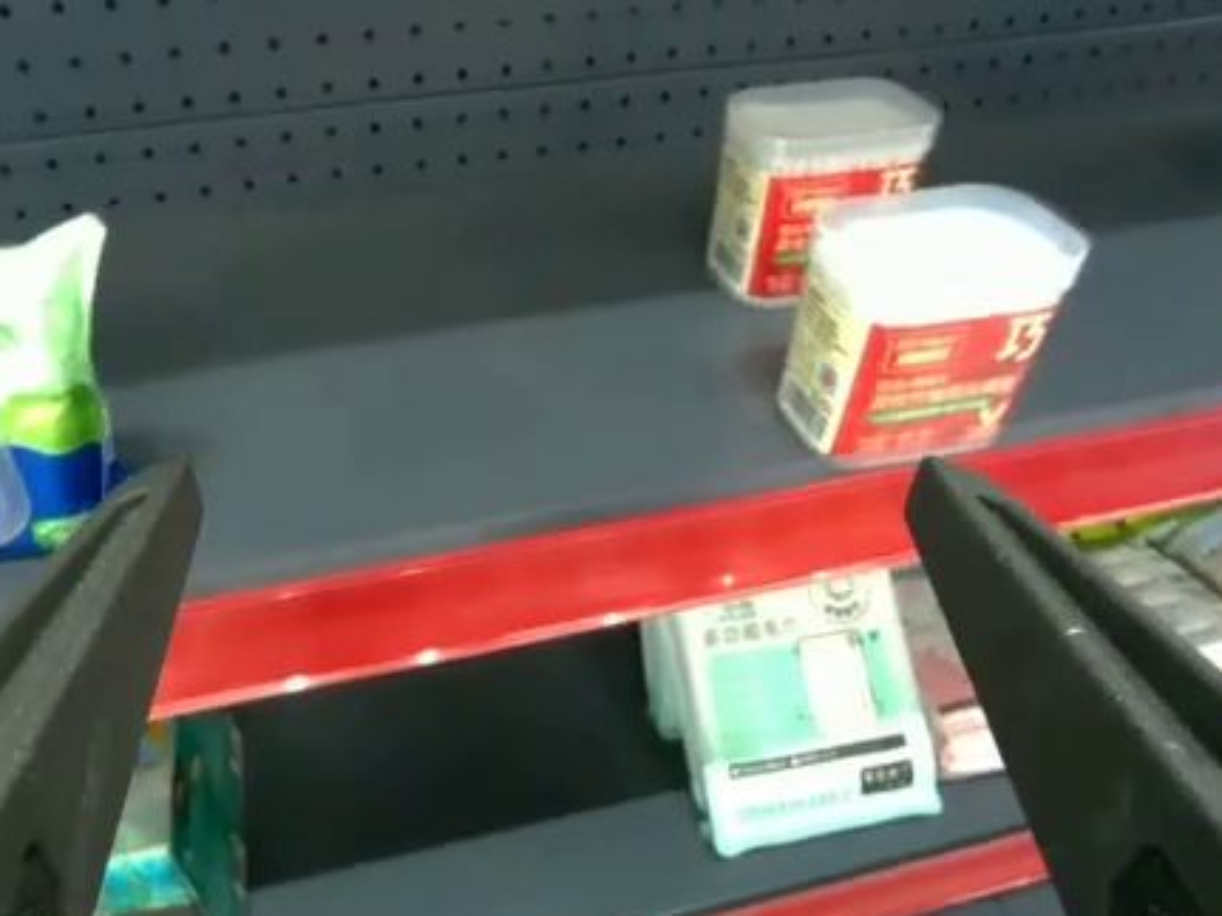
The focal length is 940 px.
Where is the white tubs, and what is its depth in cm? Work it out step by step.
Pixel: (920, 321)
Endpoints: (840, 464), (979, 185)
Span in the image = sqrt((979 - 840)**2 + (464 - 185)**2) = 312 px
Actual span ~ 11.0 cm
Depth = focal length * actual span / span in the image = 940 * 11.0 / 312 = 33.1 cm
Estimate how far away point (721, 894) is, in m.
0.650
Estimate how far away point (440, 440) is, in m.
0.369
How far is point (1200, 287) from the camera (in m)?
0.439
